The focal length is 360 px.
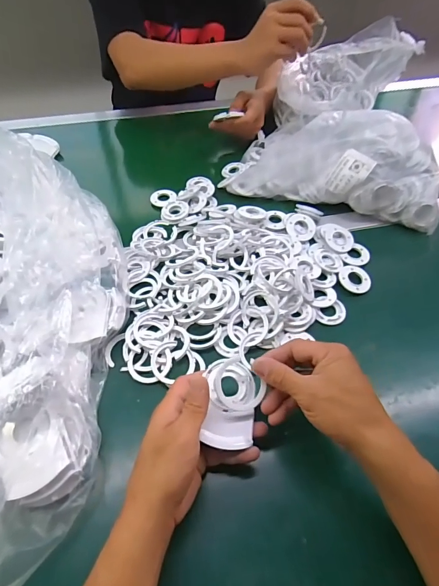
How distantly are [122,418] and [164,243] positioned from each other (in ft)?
0.843

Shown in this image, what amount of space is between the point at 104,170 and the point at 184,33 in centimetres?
36.0

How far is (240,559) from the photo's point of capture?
32.1 cm

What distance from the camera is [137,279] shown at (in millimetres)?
493

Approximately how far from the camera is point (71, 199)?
1.521 ft

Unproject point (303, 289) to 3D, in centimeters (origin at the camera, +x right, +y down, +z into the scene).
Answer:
(10.6, -0.4, 46.0)

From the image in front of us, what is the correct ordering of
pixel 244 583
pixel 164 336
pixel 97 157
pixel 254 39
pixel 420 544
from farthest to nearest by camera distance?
1. pixel 97 157
2. pixel 254 39
3. pixel 164 336
4. pixel 244 583
5. pixel 420 544

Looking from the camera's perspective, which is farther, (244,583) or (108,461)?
(108,461)

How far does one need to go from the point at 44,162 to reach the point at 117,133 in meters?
0.465

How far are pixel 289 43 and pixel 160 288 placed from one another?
1.395 ft

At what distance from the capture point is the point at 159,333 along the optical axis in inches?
17.61

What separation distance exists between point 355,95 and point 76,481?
72.8cm

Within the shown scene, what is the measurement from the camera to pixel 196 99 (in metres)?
0.983

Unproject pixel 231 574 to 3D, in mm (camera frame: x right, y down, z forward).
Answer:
(10, 241, 312)

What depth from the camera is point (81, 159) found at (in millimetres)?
883

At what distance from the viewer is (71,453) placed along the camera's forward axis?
34.4 cm

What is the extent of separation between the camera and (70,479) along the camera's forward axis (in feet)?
1.086

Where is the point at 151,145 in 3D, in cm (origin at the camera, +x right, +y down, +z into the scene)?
(-17.5, -37.8, 93.5)

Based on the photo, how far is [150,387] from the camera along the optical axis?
41.1cm

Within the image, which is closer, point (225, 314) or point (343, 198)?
point (225, 314)

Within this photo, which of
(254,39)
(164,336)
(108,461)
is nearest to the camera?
(108,461)

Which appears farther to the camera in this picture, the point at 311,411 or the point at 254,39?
the point at 254,39

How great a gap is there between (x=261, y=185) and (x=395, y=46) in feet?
1.173
